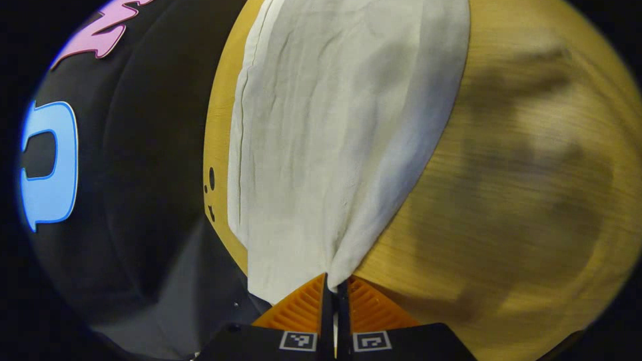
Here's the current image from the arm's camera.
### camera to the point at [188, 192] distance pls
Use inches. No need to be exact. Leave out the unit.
21

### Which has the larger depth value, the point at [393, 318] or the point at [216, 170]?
point at [216, 170]

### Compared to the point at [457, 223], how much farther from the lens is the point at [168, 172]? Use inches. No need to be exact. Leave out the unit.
15

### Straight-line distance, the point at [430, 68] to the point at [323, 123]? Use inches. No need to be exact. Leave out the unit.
3

